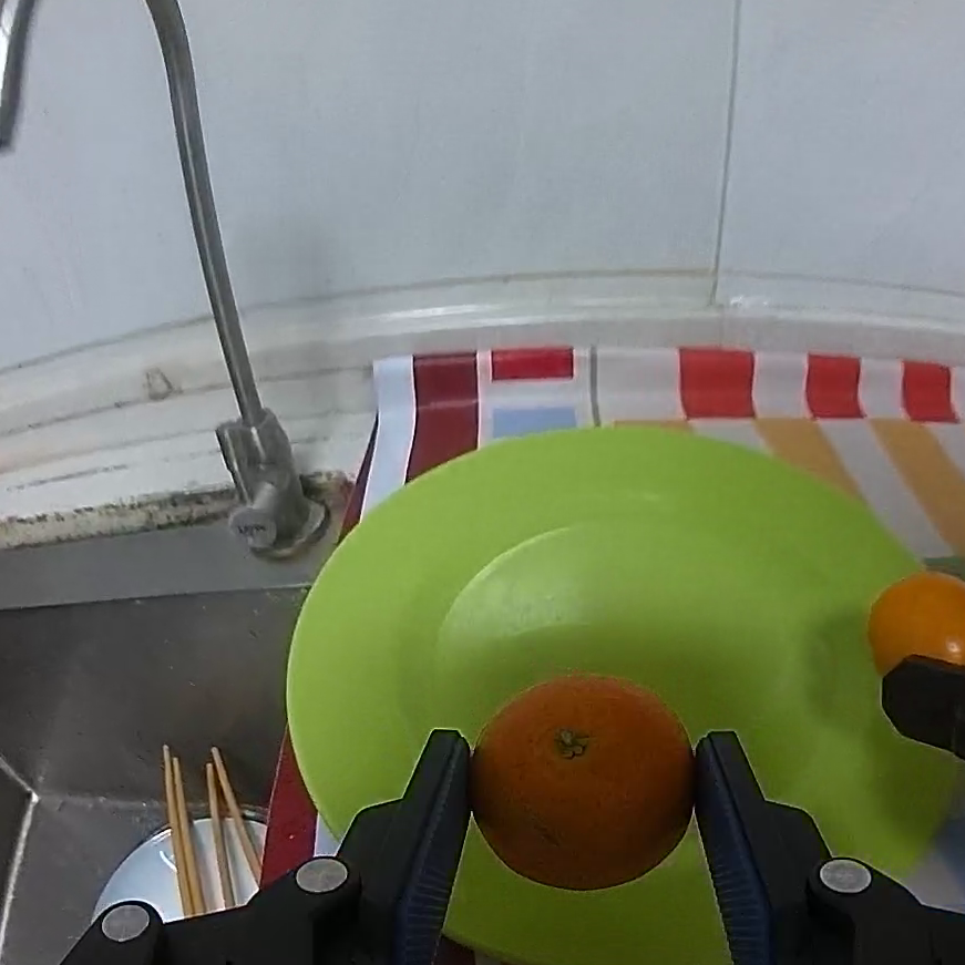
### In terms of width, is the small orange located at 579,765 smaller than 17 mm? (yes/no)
no

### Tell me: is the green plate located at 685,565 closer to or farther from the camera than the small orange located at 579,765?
farther

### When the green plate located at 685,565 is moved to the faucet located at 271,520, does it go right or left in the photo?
left

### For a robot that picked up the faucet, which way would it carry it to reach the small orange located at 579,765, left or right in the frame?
right

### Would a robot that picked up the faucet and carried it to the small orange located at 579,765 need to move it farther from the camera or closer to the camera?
closer

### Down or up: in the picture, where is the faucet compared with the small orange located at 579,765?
up

